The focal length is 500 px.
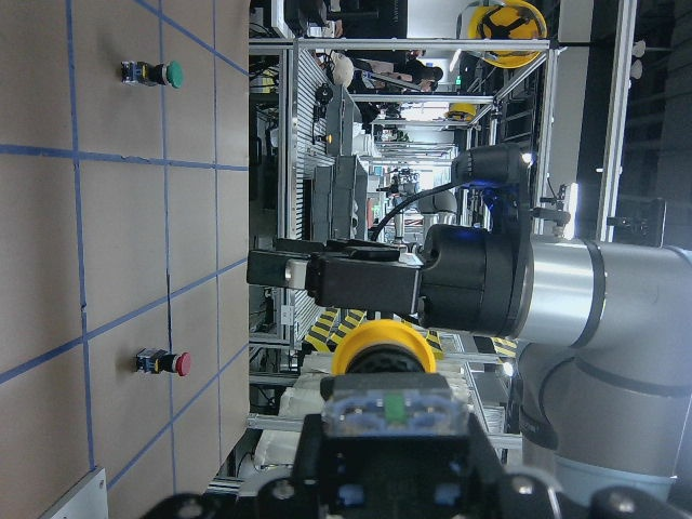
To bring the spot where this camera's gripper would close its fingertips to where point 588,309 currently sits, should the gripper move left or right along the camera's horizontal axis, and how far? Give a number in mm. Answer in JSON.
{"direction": "right", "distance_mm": 145}

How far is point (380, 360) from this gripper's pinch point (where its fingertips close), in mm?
26

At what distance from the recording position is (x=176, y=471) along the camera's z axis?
3.211 feet

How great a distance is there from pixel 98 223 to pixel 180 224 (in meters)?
0.25

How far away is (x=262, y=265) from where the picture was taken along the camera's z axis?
30.3 centimetres

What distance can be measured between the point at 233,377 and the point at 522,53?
70.29 inches

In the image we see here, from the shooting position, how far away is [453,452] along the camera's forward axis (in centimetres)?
12.3

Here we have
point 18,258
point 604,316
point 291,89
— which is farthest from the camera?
point 291,89

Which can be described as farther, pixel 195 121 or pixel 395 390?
pixel 195 121

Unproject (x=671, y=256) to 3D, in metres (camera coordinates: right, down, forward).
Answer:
(0.220, -0.003, 0.340)

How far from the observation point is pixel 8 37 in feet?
1.69

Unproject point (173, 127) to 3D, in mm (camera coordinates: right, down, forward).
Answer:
(-312, -239, 892)

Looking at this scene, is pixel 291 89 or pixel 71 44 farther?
pixel 291 89

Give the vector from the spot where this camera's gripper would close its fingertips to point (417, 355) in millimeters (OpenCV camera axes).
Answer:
(13, -23, 23)

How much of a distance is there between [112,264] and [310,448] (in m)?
0.68

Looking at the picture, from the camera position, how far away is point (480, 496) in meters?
0.12

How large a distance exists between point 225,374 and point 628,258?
1065 mm

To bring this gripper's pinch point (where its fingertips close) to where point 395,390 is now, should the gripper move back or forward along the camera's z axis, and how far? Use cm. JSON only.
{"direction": "back", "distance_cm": 2.0}

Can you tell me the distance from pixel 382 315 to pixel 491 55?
2.13 metres

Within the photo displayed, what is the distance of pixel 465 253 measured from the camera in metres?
0.33

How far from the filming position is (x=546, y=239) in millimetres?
338

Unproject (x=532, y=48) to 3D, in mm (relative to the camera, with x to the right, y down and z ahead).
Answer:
(699, -814, 1909)

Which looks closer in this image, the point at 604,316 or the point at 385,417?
the point at 385,417

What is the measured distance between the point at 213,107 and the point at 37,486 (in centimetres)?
76.8

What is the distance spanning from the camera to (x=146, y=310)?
0.83m

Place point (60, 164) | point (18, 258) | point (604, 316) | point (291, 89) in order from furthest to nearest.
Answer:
point (291, 89) > point (60, 164) > point (18, 258) > point (604, 316)

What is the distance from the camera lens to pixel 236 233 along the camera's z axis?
1257 mm
